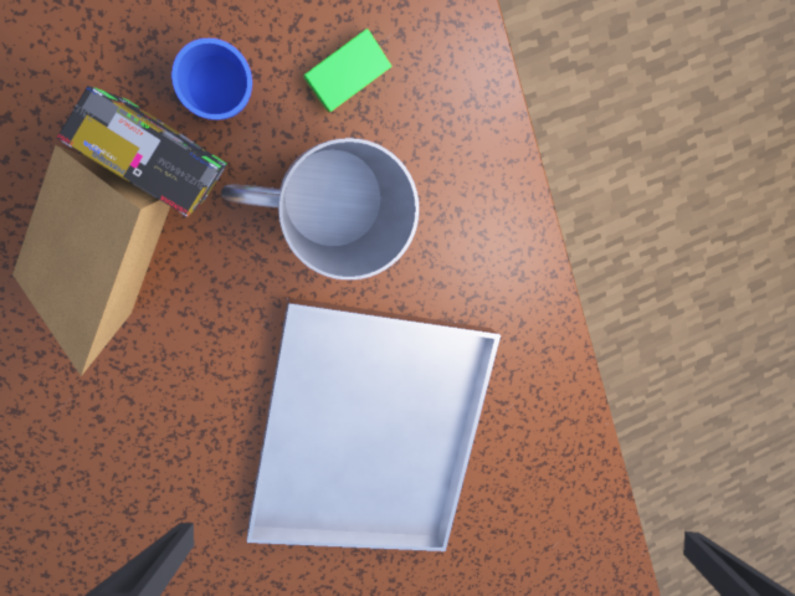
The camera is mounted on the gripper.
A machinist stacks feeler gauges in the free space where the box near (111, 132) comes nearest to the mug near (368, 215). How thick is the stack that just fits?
roughly 0.3 inches
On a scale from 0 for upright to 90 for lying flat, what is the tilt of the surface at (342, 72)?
roughly 90°
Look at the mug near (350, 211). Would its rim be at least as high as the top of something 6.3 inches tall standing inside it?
no
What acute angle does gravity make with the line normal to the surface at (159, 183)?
roughly 0°
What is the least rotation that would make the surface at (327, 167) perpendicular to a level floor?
roughly 90°
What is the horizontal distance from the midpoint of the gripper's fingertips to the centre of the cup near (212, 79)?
roughly 5.8 inches
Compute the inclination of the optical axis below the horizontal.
roughly 71°
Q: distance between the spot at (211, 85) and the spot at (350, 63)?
roughly 4.4 inches
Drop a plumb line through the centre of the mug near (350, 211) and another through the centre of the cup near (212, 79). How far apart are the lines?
roughly 5.1 inches
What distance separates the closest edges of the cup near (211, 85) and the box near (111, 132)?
roughly 0.8 inches
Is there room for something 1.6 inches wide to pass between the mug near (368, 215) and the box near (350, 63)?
no
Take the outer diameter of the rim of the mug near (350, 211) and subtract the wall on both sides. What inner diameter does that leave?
roughly 3.7 inches
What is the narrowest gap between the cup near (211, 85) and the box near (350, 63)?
roughly 1.7 inches
